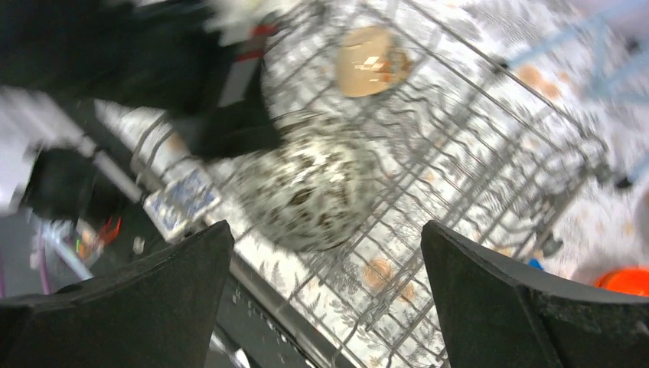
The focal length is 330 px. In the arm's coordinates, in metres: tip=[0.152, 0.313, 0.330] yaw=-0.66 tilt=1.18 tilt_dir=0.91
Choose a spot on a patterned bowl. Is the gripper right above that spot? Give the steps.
Patterned bowl: pixel (304, 183)
Going straight down, the gripper lands at: (331, 270)
Gap right in the picture ≈ -0.021 m
Gap up in the picture ≈ 0.063 m
Picture right, in the arm's axes = (cos(yaw), sin(yaw)) = (cos(-0.66), sin(-0.66)) = (0.790, -0.613)
Picture up, in the arm's axes = (-sin(yaw), cos(yaw)) = (0.613, 0.790)
Move = gap right × picture right + gap up × picture up = -0.021 × (0.790, -0.613) + 0.063 × (0.613, 0.790) = (0.022, 0.063) m
Goal = tip + move = (0.152, 0.313) + (0.022, 0.063) = (0.174, 0.376) m
Distance to move = √(0.022² + 0.063²) = 0.067 m
Lined up (within 0.02 m)? 0.067 ≥ 0.02, so no
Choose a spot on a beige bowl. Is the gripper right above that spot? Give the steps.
Beige bowl: pixel (373, 63)
Going straight down, the gripper lands at: (331, 270)
Gap right in the picture ≈ 0.059 m
Gap up in the picture ≈ 0.262 m
Picture right, in the arm's axes = (cos(yaw), sin(yaw)) = (cos(-0.66), sin(-0.66)) = (0.790, -0.613)
Picture up, in the arm's axes = (-sin(yaw), cos(yaw)) = (0.613, 0.790)
Move = gap right × picture right + gap up × picture up = 0.059 × (0.790, -0.613) + 0.262 × (0.613, 0.790) = (0.207, 0.171) m
Goal = tip + move = (0.152, 0.313) + (0.207, 0.171) = (0.359, 0.484) m
Distance to move = √(0.207² + 0.171²) = 0.268 m
Lined up (within 0.02 m)? 0.268 ≥ 0.02, so no
